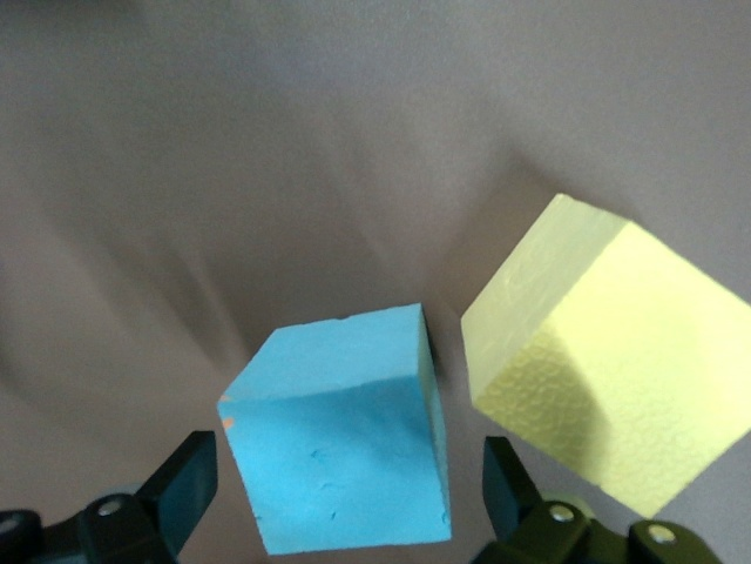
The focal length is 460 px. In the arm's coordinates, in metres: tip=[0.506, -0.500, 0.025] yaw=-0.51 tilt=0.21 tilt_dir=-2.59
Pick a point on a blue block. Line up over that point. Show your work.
Blue block: pixel (332, 416)
Where the gripper would land: (350, 459)
Error right in the picture ~ 0.000 m
Error up in the picture ~ 0.033 m
Picture right, in the arm's axes = (cos(yaw), sin(yaw)) = (cos(-0.51), sin(-0.51)) = (0.873, -0.488)
Picture up, in the arm's axes = (-sin(yaw), cos(yaw)) = (0.488, 0.873)
Move = error right * picture right + error up * picture up = 0.000 * (0.873, -0.488) + 0.033 * (0.488, 0.873) = (0.016, 0.029) m
Target = tip + move = (0.506, -0.500) + (0.016, 0.029) = (0.522, -0.471) m
Length of the move = sqrt(0.016**2 + 0.029**2) = 0.033 m
Lined up to begin with (within 0.02 m)? 0.033 >= 0.02, so no
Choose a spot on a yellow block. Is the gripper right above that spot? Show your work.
Yellow block: pixel (608, 351)
Where the gripper would land: (350, 459)
Error right in the picture ~ 0.072 m
Error up in the picture ~ 0.058 m
Picture right, in the arm's axes = (cos(yaw), sin(yaw)) = (cos(-0.51), sin(-0.51)) = (0.873, -0.488)
Picture up, in the arm's axes = (-sin(yaw), cos(yaw)) = (0.488, 0.873)
Move = error right * picture right + error up * picture up = 0.072 * (0.873, -0.488) + 0.058 * (0.488, 0.873) = (0.091, 0.015) m
Target = tip + move = (0.506, -0.500) + (0.091, 0.015) = (0.597, -0.485) m
Length of the move = sqrt(0.091**2 + 0.015**2) = 0.092 m
Lined up (within 0.02 m)? 0.092 >= 0.02, so no
